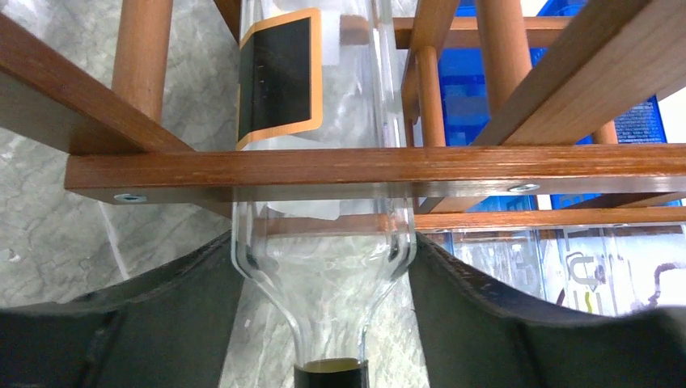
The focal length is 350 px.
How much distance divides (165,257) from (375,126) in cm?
12.5

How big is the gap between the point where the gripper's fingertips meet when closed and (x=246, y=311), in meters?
0.08

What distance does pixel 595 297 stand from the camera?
0.25m

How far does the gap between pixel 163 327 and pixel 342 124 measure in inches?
2.85

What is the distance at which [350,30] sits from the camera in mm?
117

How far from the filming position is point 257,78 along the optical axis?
11.1 centimetres

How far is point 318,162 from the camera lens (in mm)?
90

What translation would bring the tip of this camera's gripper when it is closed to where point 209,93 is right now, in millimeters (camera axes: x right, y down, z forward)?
(-71, -77, 53)

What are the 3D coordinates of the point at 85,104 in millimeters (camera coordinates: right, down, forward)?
(-49, -17, 66)

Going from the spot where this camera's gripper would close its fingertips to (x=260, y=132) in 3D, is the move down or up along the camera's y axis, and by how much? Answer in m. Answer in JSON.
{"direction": "up", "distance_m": 0.037}

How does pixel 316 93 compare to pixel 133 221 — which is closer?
pixel 316 93

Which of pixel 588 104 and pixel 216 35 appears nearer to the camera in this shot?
pixel 588 104

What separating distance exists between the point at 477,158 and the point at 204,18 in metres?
0.19

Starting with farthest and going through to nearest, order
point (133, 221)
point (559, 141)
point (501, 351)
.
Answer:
point (133, 221) > point (559, 141) > point (501, 351)

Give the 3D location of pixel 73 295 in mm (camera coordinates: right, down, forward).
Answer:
(-111, 41, 143)

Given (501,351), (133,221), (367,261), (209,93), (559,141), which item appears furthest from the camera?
(209,93)

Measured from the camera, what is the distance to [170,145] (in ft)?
0.29

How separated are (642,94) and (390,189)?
57 millimetres

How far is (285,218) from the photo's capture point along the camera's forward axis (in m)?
0.10

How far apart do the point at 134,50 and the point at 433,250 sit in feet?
0.35

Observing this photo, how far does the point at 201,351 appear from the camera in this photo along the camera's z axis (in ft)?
0.33

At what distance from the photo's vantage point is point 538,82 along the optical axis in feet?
0.23

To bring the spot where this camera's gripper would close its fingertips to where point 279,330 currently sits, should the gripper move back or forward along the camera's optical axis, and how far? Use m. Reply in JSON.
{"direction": "forward", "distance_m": 0.058}

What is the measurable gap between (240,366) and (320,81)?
15.7 centimetres

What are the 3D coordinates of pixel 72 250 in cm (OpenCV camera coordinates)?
(-11.4, 2.3, 14.6)

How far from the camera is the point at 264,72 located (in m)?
0.11

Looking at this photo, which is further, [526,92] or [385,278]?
[385,278]
